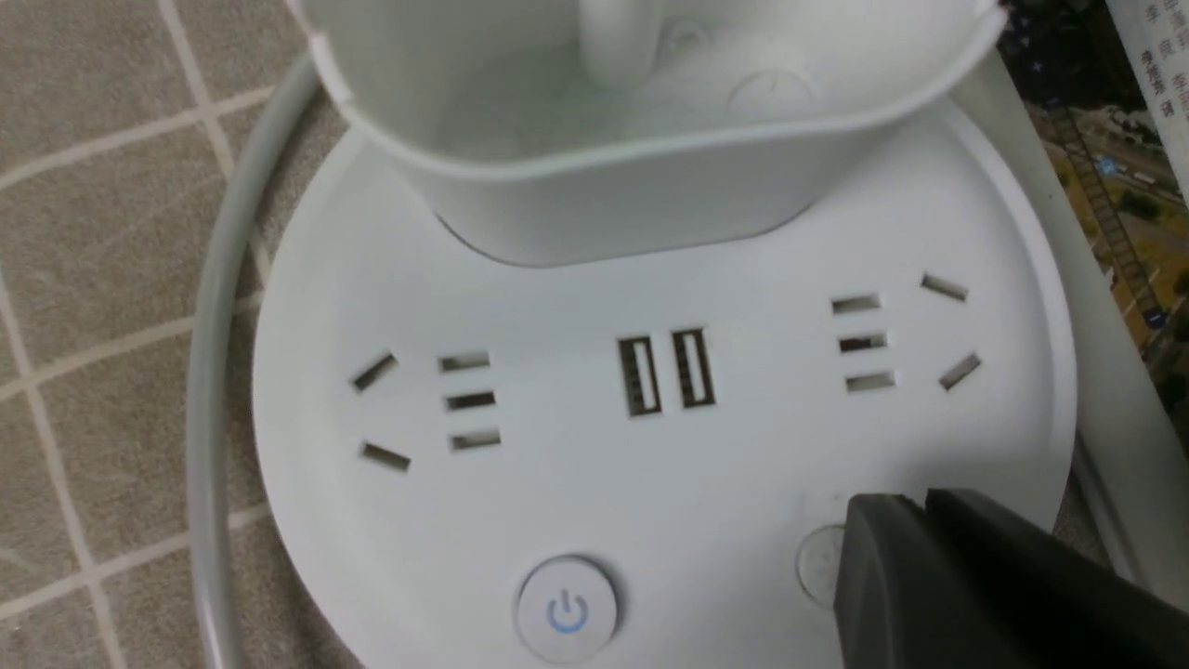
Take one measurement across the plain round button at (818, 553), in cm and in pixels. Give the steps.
Real size ≈ 1.1 cm
Edge pixels: (812, 599), (822, 526)
Size in the image = √((822 - 812)² + (599 - 526)²) = 74 px
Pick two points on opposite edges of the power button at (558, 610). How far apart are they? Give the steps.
Real size ≈ 1.5 cm
Edge pixels: (517, 610), (618, 610)
Size in the image = 618 - 517 = 101 px
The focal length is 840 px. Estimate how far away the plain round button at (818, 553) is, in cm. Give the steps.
Distance from the camera = focal length · real size / size in the image = 840 · 1.1 / 74 = 12.5 cm
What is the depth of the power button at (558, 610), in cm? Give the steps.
Distance from the camera = focal length · real size / size in the image = 840 · 1.5 / 101 = 12.5 cm
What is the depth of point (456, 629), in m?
0.129
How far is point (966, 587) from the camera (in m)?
0.093
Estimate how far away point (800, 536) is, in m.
0.130
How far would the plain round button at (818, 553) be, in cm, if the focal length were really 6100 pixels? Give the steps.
Distance from the camera = focal length · real size / size in the image = 6100 · 1.1 / 74 = 90.7 cm
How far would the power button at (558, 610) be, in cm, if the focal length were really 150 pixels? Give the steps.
Distance from the camera = focal length · real size / size in the image = 150 · 1.5 / 101 = 2.2 cm
